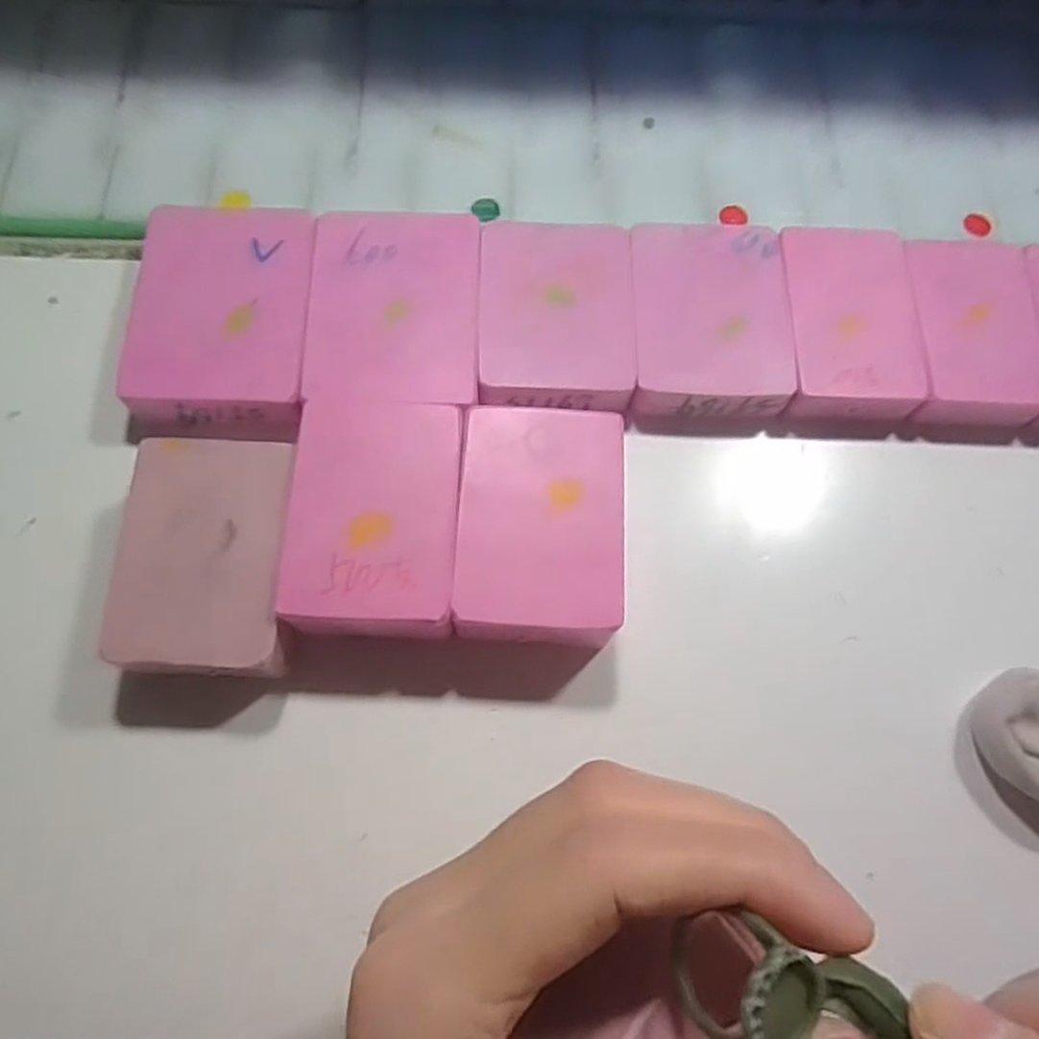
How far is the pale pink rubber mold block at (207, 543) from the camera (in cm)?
23.0
